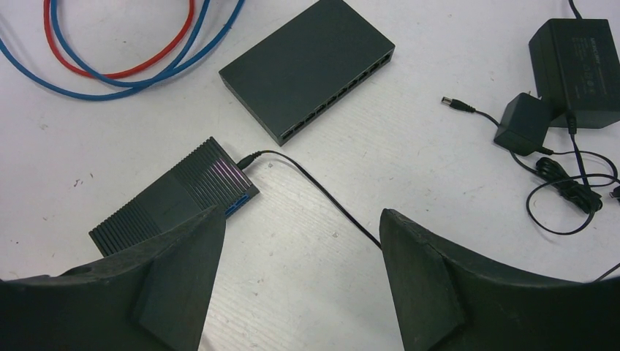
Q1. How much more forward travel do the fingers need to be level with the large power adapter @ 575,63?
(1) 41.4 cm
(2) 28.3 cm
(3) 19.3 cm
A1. (3) 19.3 cm

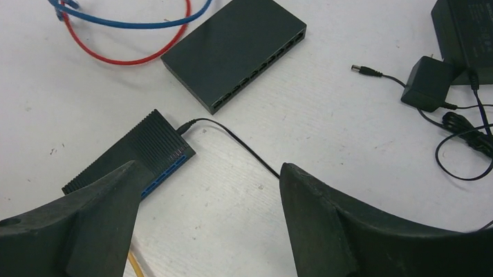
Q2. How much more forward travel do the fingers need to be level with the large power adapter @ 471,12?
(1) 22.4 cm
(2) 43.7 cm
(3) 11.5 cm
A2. (1) 22.4 cm

